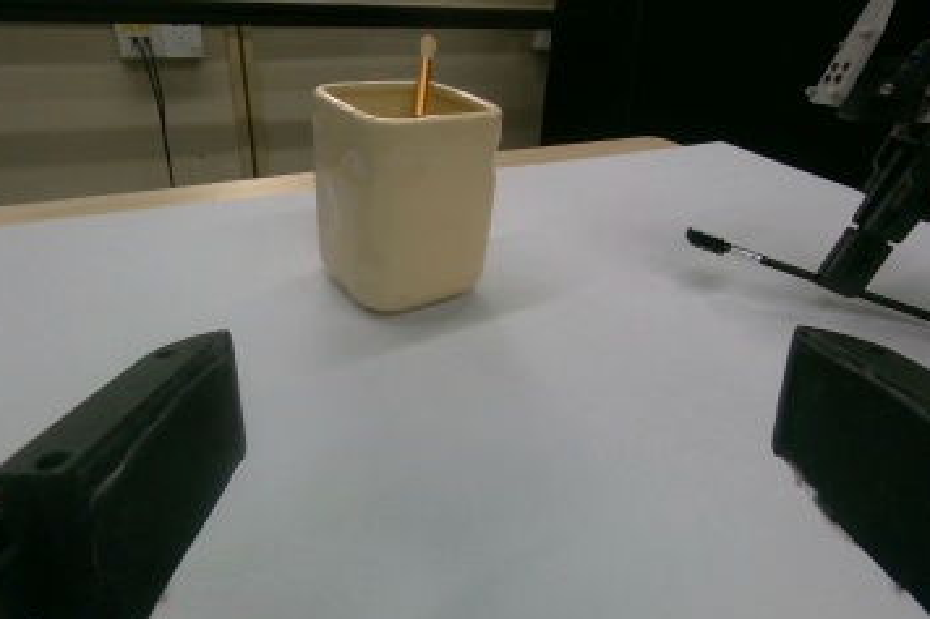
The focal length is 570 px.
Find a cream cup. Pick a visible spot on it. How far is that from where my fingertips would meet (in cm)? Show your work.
Where the fingertips would meet: at (501, 350), depth ~ 11.4 cm
Cream cup: at (406, 184), depth ~ 27.5 cm
Ahead = object depth - fingertip depth = 27.5 - 11.4 = 16.1 cm
Right of the fingertips ~ -3.2 cm
Down from the fingertips ~ -7.0 cm
Distance = sqrt(ahead**2 + right**2 + down**2) = sqrt(16.1**2 + (-3.2)**2 + (-7.0)**2) = 17.8 cm
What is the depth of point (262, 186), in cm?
51.7
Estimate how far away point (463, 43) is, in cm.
167.3
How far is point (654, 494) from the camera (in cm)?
22.9
